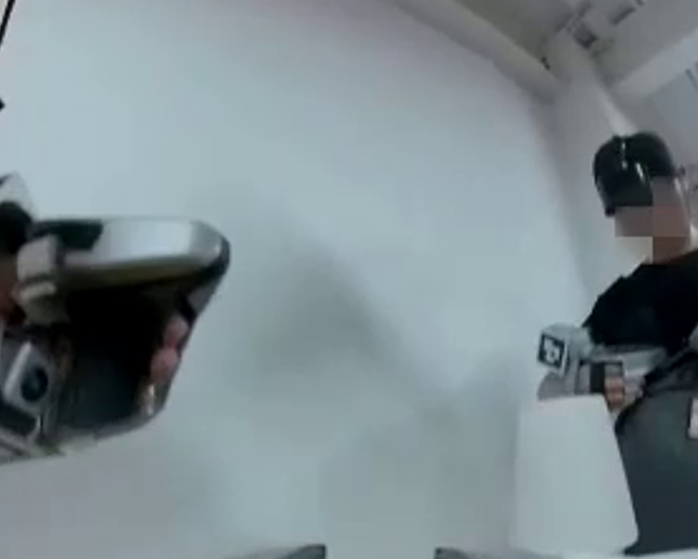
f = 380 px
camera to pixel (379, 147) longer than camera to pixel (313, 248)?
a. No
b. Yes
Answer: b.
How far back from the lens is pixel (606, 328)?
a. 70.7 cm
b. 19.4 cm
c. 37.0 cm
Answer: a.
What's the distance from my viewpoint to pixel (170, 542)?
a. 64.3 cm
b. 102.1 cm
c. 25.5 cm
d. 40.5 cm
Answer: d.
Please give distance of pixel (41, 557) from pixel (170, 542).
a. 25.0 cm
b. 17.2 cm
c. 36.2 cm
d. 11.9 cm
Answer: b.
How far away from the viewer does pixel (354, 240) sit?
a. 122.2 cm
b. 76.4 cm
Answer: b.
